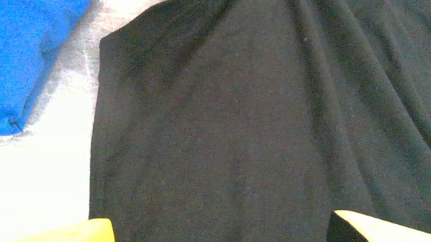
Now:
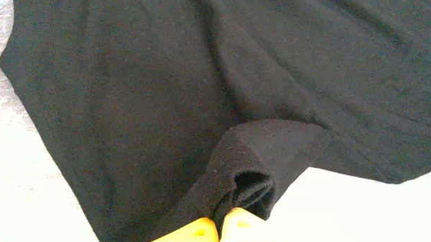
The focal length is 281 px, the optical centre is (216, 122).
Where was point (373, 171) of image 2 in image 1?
out of view
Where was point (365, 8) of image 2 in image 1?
out of view
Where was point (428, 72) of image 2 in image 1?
out of view
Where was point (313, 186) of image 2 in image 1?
out of view
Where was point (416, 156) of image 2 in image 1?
out of view
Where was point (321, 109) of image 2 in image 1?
out of view
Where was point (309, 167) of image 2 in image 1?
out of view
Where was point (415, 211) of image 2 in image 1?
out of view
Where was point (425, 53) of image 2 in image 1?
out of view
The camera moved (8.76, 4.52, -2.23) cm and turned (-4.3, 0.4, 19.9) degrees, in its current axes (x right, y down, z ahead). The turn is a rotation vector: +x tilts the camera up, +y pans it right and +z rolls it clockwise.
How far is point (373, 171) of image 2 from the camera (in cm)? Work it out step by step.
Same point in image 1: out of view, so can't triangulate
Depth ≈ 30.1 cm
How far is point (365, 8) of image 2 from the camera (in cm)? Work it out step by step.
Same point in image 1: out of view, so can't triangulate
Depth ≈ 33.0 cm
